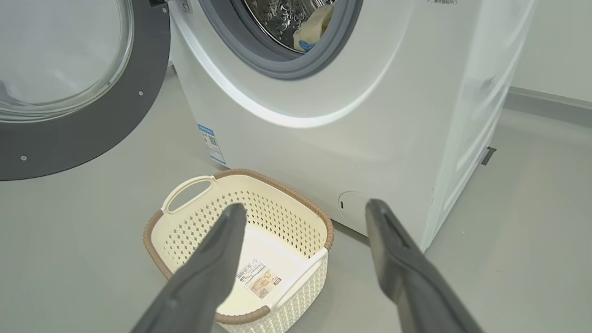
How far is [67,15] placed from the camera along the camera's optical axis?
43.7cm

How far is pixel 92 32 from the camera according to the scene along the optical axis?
46.6 cm

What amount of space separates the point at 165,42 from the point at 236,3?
0.143 meters

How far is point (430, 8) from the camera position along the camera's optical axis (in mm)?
279

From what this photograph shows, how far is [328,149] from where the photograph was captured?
19.46 inches

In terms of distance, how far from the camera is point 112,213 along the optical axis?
2.475 ft

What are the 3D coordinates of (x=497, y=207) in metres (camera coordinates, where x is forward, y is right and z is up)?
(0.616, 0.423, -0.087)

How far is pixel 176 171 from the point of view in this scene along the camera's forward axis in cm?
85.2

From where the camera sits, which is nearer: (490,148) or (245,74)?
(245,74)

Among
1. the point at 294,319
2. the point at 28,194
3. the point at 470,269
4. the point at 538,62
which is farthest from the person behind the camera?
the point at 28,194

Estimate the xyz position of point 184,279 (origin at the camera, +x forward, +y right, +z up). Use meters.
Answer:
(0.071, -0.026, -0.027)

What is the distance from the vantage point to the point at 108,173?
890 mm

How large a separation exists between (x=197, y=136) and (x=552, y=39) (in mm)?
1013

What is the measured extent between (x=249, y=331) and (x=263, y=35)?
0.481 metres

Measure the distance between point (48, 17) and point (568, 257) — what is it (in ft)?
3.009

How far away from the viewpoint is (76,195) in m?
0.825

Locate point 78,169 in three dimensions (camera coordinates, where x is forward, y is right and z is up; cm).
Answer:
(92.4, -65.5, -1.0)

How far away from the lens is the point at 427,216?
1.422ft

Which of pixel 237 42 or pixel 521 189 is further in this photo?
pixel 521 189

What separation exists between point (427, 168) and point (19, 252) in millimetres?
874

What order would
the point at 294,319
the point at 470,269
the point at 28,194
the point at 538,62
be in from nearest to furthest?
the point at 294,319 < the point at 470,269 < the point at 538,62 < the point at 28,194

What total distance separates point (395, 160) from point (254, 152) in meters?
0.335

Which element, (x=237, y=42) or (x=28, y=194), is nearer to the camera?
(x=237, y=42)
